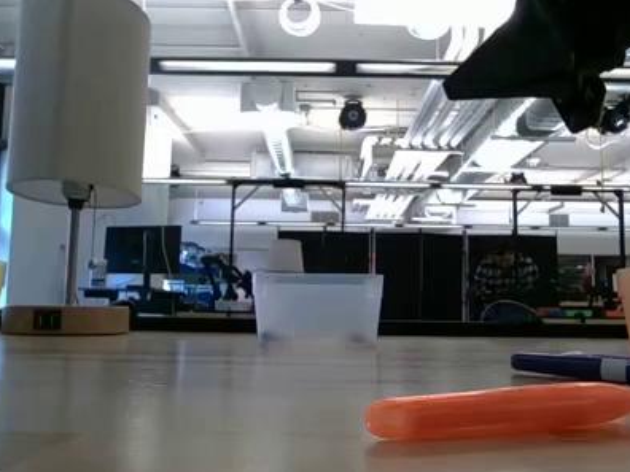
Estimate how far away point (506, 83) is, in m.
0.336
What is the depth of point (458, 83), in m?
0.340
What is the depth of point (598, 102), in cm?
36.2
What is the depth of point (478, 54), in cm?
33.4
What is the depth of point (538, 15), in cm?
31.3
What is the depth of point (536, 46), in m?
0.310
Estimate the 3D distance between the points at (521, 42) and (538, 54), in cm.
1.9
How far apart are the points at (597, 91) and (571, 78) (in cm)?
2.1
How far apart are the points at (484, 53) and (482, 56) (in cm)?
0.2
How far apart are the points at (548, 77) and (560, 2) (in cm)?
4.7
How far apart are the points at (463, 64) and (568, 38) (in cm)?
6.7
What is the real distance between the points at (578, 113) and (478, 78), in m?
0.092
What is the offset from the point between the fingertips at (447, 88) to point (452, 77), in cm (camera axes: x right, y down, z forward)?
0.2, -0.6, -0.5
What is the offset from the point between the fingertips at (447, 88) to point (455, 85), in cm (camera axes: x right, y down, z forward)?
0.3, 0.0, -0.8
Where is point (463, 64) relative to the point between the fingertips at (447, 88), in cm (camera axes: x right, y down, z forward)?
0.8, -1.3, -0.9
